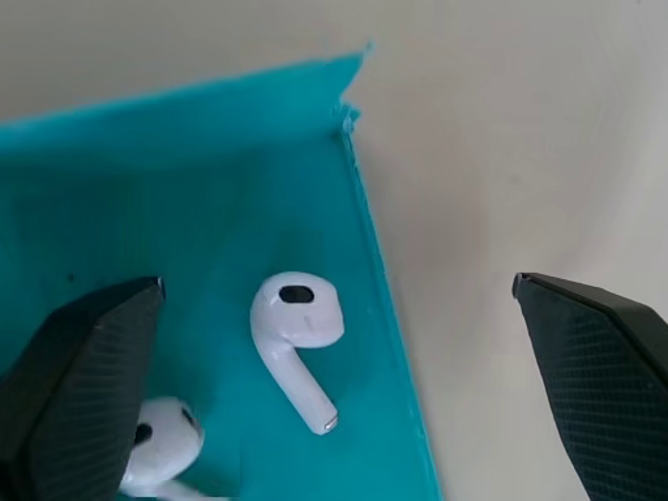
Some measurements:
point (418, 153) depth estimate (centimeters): 12.6
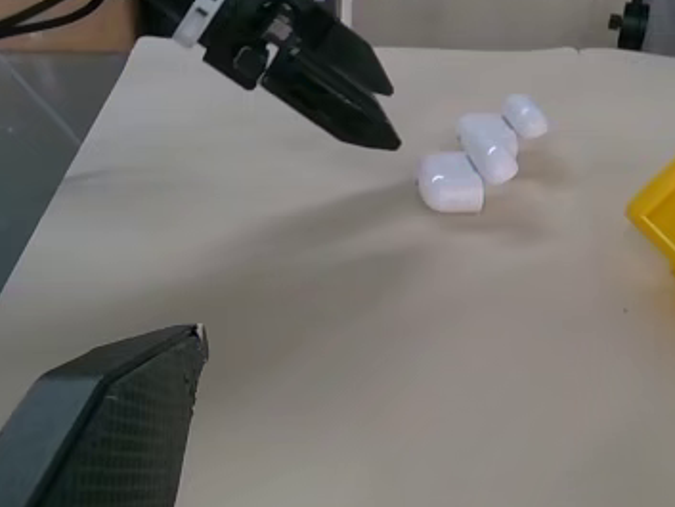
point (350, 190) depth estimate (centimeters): 44.7
